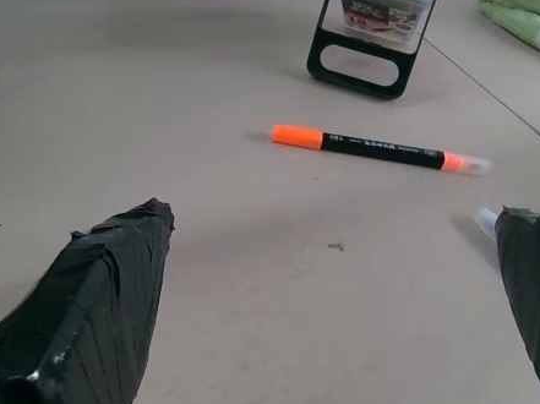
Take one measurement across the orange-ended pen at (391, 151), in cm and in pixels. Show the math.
Actual size ≈ 14.1 cm
Opposite edges: (273, 132), (490, 168)
Size in pixels = √((490 − 273)² + (168 − 132)²) = 220 px
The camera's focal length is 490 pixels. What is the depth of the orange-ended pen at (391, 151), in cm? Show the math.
Distance from the camera = focal length × actual size ÷ size in pixels = 490 × 14.1 ÷ 220 = 31.4 cm
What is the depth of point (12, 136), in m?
0.273
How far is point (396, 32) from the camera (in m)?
0.349
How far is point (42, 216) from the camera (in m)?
0.235
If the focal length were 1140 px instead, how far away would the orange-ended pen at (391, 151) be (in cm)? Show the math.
Distance from the camera = focal length × actual size ÷ size in pixels = 1140 × 14.1 ÷ 220 = 73.1 cm
